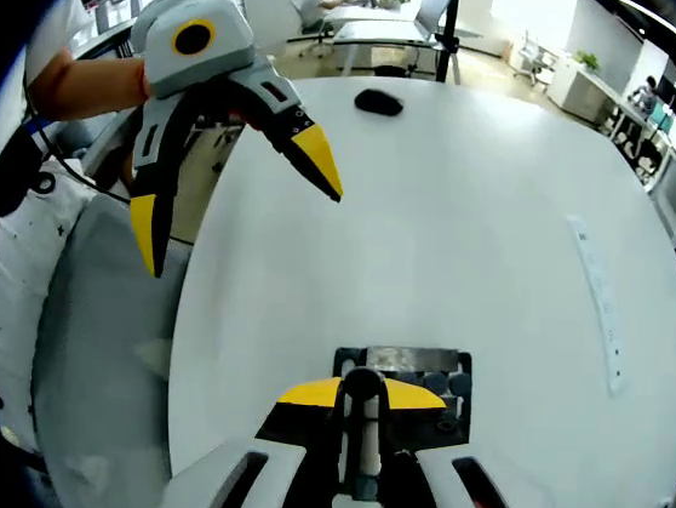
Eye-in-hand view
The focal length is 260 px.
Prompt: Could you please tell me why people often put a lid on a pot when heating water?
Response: A lid keeps heat and steam in, so the water boils sooner.

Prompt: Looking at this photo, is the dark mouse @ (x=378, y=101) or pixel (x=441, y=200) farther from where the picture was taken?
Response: the dark mouse @ (x=378, y=101)

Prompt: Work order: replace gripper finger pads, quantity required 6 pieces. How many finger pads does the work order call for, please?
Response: 6 pieces

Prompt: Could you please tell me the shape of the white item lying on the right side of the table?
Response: It is a long, narrow strip.

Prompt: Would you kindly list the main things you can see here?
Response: I can see a white table, two grippers with yellow and black fingers, a dark mouse-like object, a long white strip, a dark tray-like item holding small parts, and office furniture in the background.

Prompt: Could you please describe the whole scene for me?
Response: The view looks over a white table in a bright office, with a gripper's yellow-tipped fingers in front of a dark item holding several small parts. Another similar gripper is at the upper left, next to a person's arm. Desks, chairs and a green plant can be seen in the background.

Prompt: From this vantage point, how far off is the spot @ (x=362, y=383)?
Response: roughly 11 centimetres

